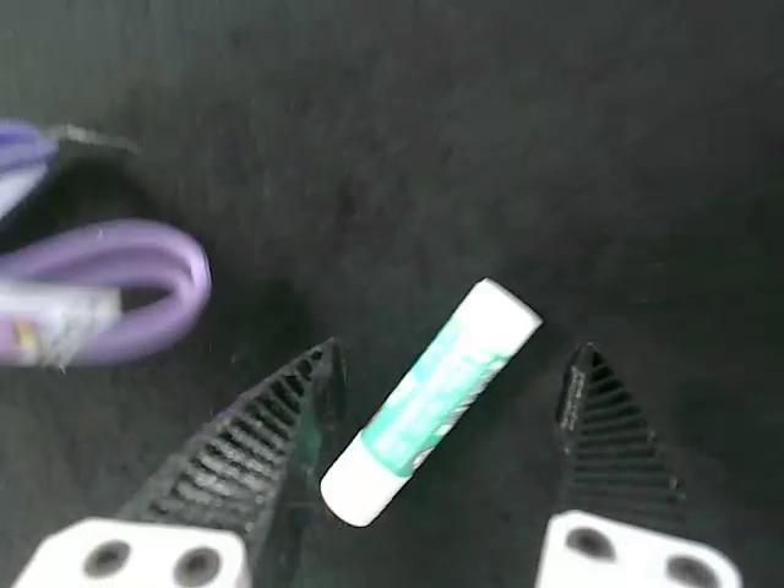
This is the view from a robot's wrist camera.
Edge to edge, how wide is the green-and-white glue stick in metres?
0.019
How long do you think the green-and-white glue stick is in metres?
0.082
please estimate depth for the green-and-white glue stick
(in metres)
0.158
